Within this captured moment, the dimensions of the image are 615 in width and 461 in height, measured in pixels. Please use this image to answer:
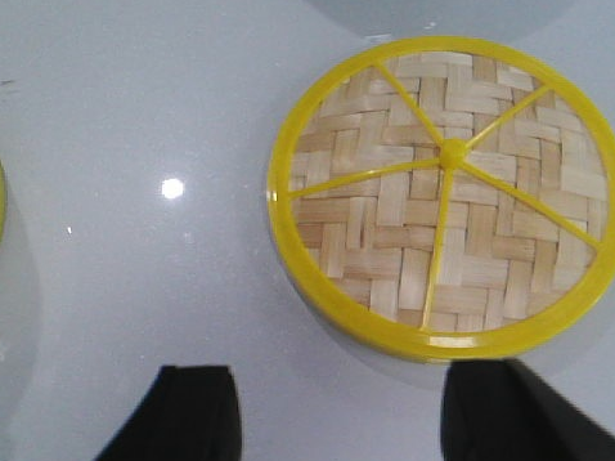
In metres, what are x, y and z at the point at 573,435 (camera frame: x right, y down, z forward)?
(0.034, 0.026, 0.081)

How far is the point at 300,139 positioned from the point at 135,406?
186mm

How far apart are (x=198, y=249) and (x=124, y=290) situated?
5.1cm

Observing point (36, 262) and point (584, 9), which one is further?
point (584, 9)

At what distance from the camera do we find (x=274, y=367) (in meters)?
0.36

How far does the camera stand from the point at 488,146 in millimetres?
376

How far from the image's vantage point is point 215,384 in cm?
9.8

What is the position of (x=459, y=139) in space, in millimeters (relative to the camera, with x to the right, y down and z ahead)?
(87, -52, 361)

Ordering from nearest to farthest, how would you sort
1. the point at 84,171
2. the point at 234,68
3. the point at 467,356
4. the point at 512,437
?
1. the point at 512,437
2. the point at 467,356
3. the point at 84,171
4. the point at 234,68

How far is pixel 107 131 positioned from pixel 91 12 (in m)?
0.11

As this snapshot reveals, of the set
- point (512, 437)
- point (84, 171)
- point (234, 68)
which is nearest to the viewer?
point (512, 437)

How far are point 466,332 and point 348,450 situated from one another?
3.57 inches

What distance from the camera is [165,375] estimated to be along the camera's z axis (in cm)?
10.1

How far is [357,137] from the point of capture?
39.1 cm

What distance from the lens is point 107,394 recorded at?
0.36m

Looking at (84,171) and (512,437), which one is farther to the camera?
(84,171)

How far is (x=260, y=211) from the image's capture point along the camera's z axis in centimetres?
40.6

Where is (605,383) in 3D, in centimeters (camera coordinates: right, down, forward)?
(16.7, 8.5, 35.3)

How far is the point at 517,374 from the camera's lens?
99 millimetres

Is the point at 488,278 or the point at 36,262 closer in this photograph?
the point at 488,278

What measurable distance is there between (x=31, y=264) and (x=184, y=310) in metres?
0.10

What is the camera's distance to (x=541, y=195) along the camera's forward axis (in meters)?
0.36

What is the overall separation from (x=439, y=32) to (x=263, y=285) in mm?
228
